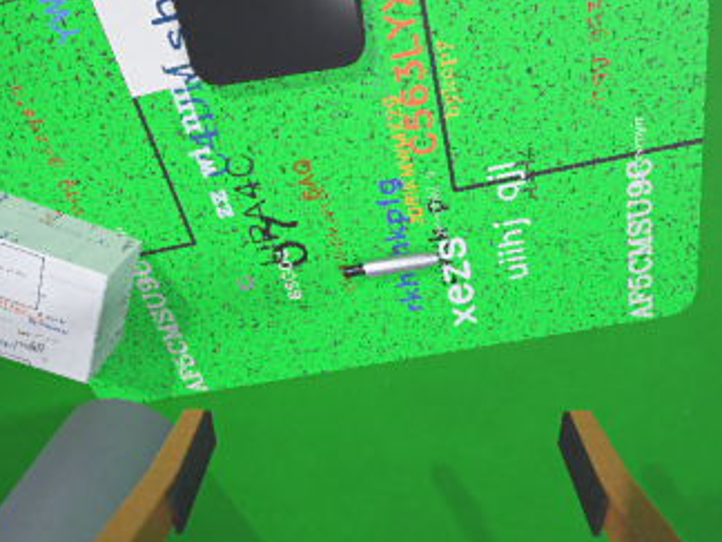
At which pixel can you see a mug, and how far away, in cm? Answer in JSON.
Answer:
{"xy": [43, 527], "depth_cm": 24.5}

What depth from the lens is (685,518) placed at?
340mm

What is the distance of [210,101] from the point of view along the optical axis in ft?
0.78

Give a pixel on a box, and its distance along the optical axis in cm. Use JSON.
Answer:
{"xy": [18, 279], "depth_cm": 24.1}

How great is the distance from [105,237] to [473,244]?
0.568 ft

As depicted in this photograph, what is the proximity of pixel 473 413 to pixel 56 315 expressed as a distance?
0.22m

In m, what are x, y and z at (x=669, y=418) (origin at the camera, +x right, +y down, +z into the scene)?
(0.173, 0.082, 0.304)

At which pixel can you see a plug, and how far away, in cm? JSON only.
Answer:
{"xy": [393, 264], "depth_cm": 25.9}

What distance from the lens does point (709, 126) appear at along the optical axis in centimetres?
23.0

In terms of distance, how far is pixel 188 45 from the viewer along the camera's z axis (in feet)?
0.72

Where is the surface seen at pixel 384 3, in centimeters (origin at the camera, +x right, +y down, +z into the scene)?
(0.9, -10.5, 21.6)

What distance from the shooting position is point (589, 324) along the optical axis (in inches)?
10.95

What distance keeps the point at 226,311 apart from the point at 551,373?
0.577 feet

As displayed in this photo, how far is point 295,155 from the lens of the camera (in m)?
0.25

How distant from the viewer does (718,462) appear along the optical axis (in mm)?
317

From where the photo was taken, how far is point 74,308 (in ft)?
0.81
